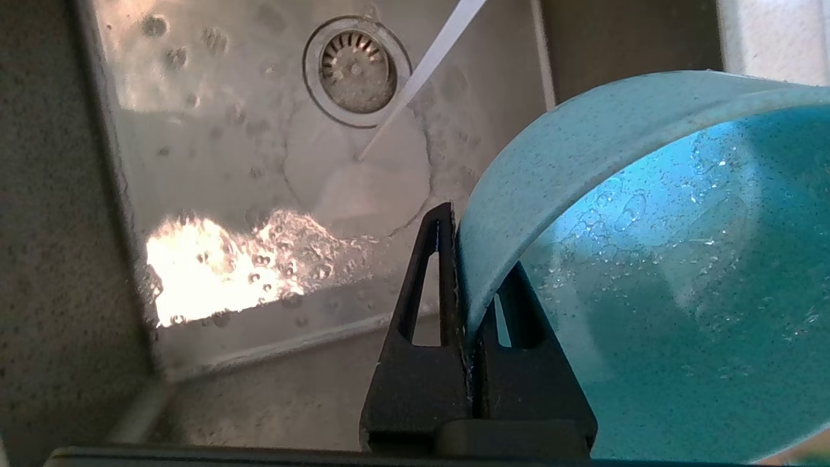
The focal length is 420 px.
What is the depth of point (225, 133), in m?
0.409
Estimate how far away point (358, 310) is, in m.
0.451
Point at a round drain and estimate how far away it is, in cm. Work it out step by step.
Position in the image: (355, 60)
Edges: (325, 112), (380, 24)
Span in the image = √((380 − 325)² + (112 − 24)²) = 104 px
True span ≈ 11.8 cm
Depth = focal length × true span / span in the image = 420 × 11.8 / 104 = 47.7 cm
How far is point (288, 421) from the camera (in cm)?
29.4
